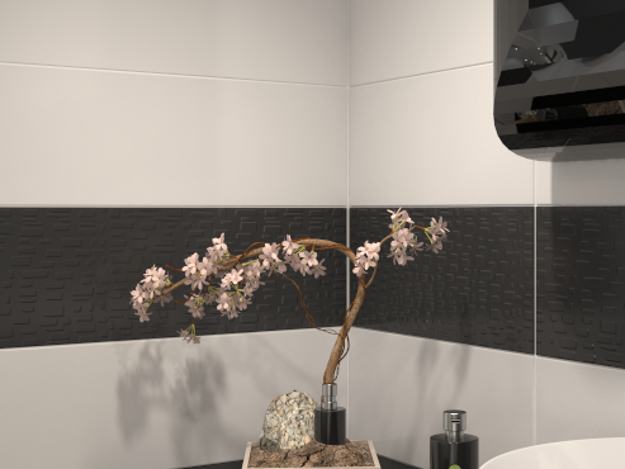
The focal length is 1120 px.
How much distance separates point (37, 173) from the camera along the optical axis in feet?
7.38

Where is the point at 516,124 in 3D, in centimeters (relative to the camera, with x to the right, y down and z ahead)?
(34, -18, 185)

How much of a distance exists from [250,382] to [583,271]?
0.85 meters

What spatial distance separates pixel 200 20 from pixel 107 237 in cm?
51

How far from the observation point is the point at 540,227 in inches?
81.3

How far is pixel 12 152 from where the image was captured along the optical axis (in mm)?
2225

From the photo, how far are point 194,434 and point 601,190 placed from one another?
1039 millimetres

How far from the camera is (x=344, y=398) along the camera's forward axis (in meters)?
2.63

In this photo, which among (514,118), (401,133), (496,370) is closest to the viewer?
(514,118)

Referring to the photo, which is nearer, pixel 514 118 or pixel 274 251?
pixel 514 118

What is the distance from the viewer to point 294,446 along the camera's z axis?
2.22 metres

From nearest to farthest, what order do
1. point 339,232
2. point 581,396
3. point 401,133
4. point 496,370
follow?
point 581,396
point 496,370
point 401,133
point 339,232

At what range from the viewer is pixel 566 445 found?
63.4 inches

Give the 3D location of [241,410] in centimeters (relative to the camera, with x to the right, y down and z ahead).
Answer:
(-16, 39, 249)

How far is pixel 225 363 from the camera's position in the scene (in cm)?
247

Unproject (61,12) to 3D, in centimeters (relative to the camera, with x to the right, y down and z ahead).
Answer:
(-50, -45, 227)

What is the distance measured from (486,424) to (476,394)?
61mm

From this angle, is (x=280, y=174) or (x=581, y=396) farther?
(x=280, y=174)

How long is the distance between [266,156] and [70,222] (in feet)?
1.55

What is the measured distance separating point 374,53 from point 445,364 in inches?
28.4

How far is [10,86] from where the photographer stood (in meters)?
2.22

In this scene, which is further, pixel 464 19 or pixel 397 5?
pixel 397 5

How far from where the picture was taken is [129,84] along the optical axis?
2.35m
